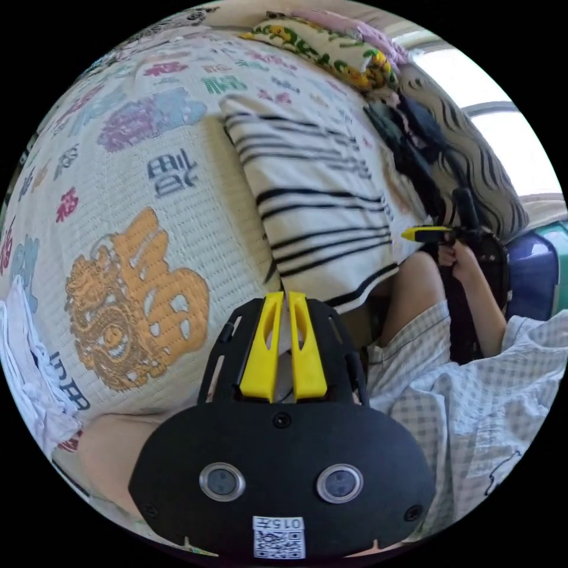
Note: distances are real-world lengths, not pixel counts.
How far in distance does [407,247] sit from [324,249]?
1.203 feet

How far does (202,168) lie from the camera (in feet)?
0.534

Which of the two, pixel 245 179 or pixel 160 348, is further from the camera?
pixel 245 179

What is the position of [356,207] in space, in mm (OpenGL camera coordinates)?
(125, 149, -263)

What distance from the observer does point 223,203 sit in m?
0.179

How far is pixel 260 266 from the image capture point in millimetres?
203

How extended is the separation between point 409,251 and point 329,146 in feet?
1.225

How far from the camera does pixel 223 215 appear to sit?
0.591ft

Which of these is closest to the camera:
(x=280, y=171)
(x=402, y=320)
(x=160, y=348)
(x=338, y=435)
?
(x=338, y=435)

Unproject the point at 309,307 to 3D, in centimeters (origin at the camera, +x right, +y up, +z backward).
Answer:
(1.4, -1.2, -10.5)

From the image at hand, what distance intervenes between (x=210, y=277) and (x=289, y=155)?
19.4cm

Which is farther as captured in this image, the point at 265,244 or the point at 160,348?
the point at 265,244

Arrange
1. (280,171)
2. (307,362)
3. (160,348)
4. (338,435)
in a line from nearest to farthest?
(338,435) → (307,362) → (160,348) → (280,171)

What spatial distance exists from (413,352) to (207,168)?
1.597 feet

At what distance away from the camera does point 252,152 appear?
0.162 m

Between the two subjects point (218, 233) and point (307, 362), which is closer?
point (307, 362)

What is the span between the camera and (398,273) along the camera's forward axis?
1.385ft

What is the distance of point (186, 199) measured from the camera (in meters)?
0.158

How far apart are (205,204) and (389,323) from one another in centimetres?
47.0

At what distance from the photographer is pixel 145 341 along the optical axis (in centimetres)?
13.6

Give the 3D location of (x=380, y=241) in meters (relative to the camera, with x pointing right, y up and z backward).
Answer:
(0.190, 0.099, -0.299)

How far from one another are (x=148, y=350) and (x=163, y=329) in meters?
0.032

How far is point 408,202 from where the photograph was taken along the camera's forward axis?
44.3 cm
